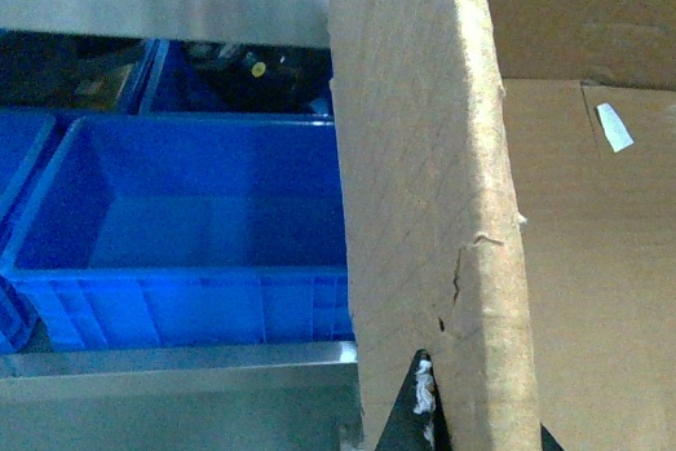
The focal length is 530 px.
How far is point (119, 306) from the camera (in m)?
0.642
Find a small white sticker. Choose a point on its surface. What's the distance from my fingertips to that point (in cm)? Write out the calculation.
Where the fingertips would meet: at (447, 371), depth ≈ 10.0 cm
Small white sticker: at (613, 125), depth ≈ 32.3 cm
Forward = object depth − fingertip depth = 32.3 − 10.0 = 22.3 cm
Right of the fingertips ≈ 12.2 cm
Down from the fingertips ≈ -10.2 cm
Total distance = √(forward² + right² + down²) = √(22.3² + 12.2² + (-10.2)²) = 27.4 cm
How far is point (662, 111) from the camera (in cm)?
33.6
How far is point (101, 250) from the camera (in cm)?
80.8
